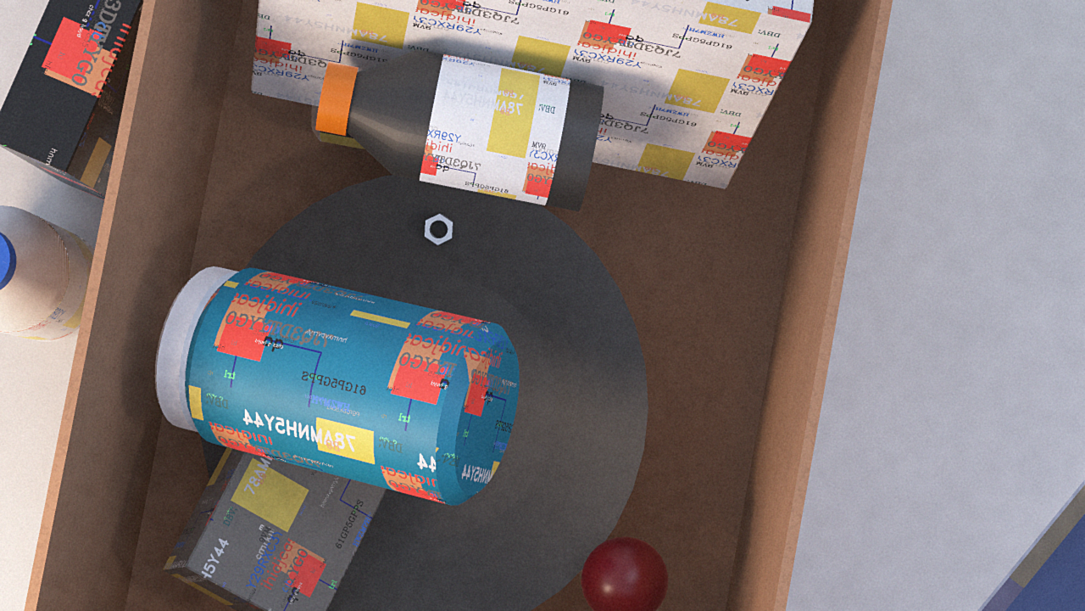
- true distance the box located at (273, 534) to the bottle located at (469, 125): 8.3 inches.
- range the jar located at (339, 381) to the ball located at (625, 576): 6.6 inches.
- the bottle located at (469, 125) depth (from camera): 39.2 inches.
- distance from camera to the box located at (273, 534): 41.8 inches.
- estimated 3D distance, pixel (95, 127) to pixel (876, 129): 15.4 inches.
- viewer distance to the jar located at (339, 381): 38.5 inches.
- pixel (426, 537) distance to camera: 44.0 inches.
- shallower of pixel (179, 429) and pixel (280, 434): Pixel (280, 434).
